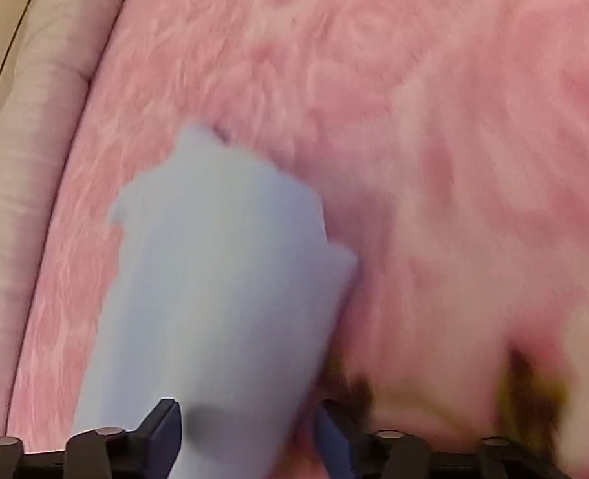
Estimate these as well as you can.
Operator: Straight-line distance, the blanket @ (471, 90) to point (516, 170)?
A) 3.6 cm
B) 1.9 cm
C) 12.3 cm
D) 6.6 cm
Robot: A
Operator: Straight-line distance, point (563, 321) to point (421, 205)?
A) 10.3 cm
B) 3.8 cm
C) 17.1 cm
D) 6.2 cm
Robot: D
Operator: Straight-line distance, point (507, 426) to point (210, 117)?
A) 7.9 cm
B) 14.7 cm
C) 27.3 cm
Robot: C
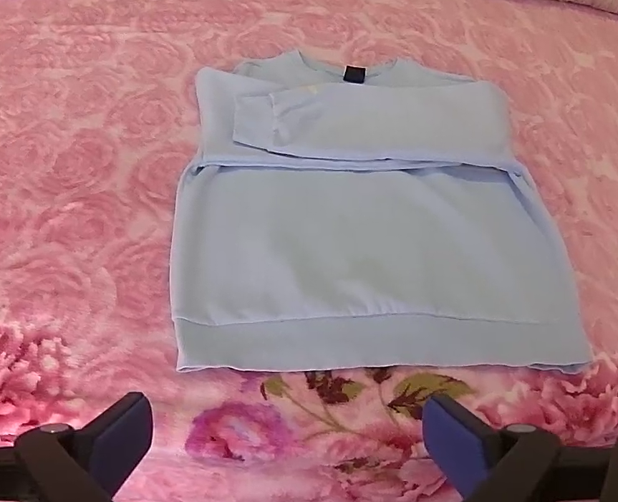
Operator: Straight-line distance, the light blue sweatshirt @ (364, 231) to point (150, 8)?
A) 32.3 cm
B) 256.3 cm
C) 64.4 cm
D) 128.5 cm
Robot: C
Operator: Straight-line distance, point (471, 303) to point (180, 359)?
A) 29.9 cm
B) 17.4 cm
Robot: A
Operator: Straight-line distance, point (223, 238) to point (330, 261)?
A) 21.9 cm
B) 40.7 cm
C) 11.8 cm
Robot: C
